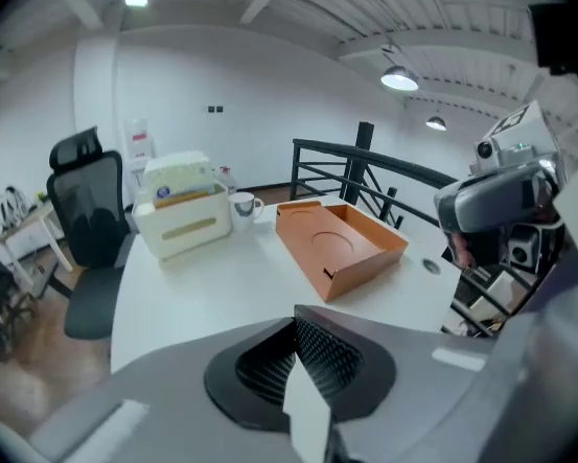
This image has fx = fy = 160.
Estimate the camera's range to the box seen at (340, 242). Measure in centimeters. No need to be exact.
It's about 30 centimeters away.
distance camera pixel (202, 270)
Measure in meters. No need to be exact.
I'd estimate 0.30 meters.
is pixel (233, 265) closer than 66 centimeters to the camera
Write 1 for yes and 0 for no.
1
